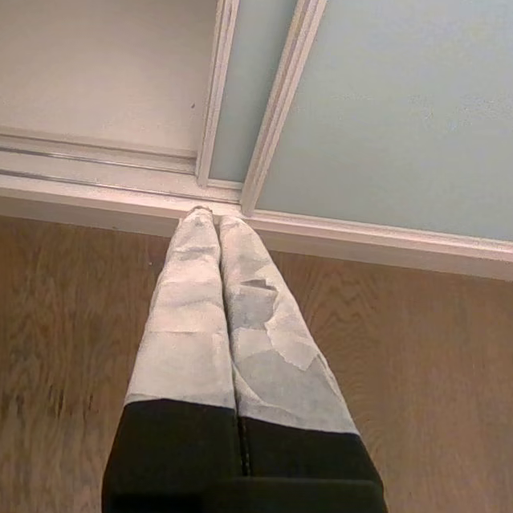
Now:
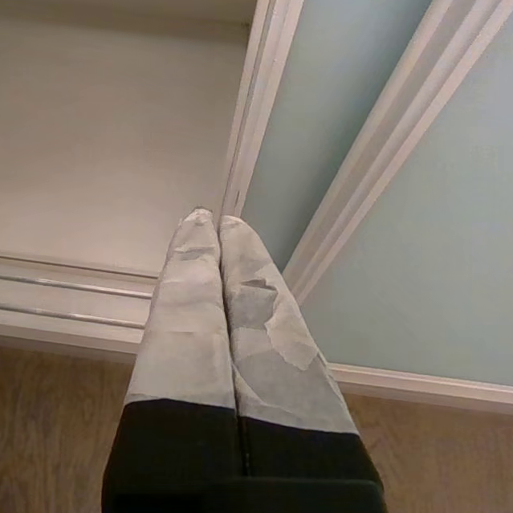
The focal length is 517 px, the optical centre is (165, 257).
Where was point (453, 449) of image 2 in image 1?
[422, 304]
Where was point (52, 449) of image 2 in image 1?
[69, 300]
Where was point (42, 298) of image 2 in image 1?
[60, 168]
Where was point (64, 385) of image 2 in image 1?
[79, 249]
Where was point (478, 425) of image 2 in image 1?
[445, 285]
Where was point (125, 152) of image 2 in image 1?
[131, 51]
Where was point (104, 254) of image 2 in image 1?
[114, 133]
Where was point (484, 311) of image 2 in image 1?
[434, 126]
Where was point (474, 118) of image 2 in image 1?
out of view
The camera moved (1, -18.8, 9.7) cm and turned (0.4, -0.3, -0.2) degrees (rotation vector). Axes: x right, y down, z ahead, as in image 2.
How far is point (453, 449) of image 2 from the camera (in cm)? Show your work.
Same point in image 1: (422, 304)
Lens distortion: small
Without the rotation = (422, 304) rotated by (-0.4, 0.3, 0.2) degrees = (425, 309)
Disparity in y = 309 - 449 = -140 px
Pixels from centre = 309 - 257 = 52 px
Depth = (focal length · move down - pixels from centre · move ahead) / disparity = (517 · (-18.8) - 52 · 9.7) / (-140) = (-9719.6 - 504.4) / (-140) = -10224 / (-140) = 73.0 cm
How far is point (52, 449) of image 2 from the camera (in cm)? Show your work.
Same point in image 1: (69, 300)
Lens distortion: small
Without the rotation = (69, 300) rotated by (-0.4, 0.3, 0.2) degrees = (72, 303)
Disparity in y = 303 - 449 = -146 px
Pixels from centre = 303 - 257 = 46 px
Depth = (focal length · move down - pixels from centre · move ahead) / disparity = (517 · (-18.8) - 46 · 9.7) / (-146) = (-9719.6 - 446.2) / (-146) = -10165.8 / (-146) = 69.6 cm
